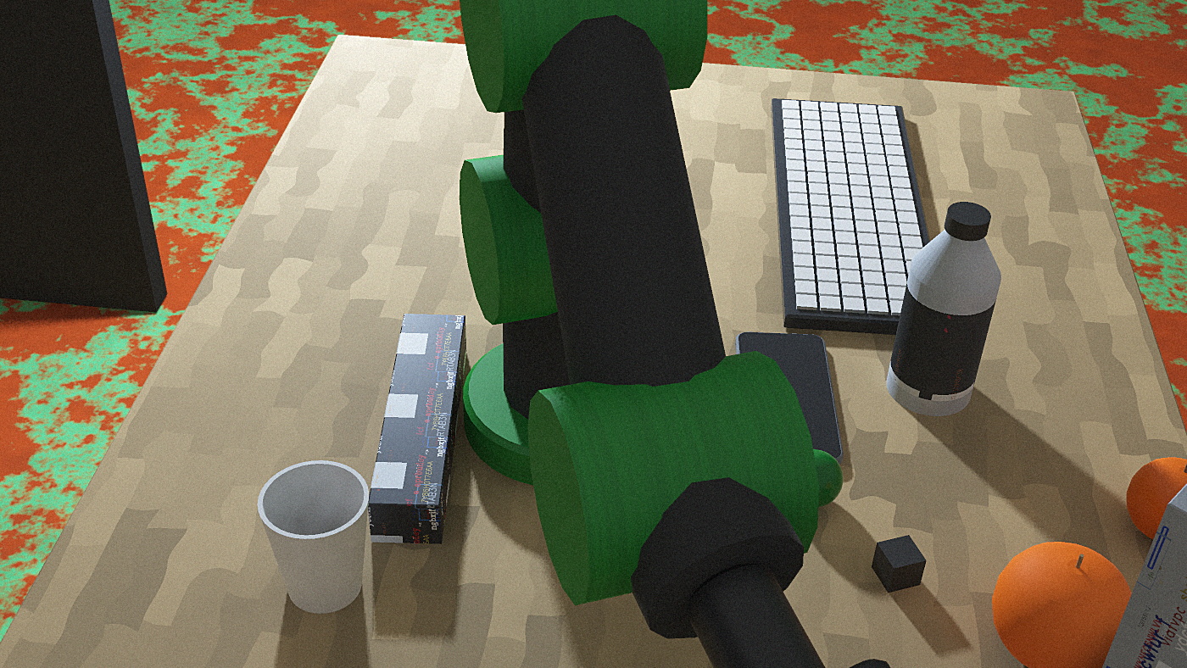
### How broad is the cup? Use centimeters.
5.8 centimeters.

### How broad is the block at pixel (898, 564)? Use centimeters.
3.4 centimeters.

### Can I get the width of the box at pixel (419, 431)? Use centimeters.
5.2 centimeters.

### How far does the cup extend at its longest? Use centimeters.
9.5 centimeters.

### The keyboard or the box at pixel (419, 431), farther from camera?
The keyboard.

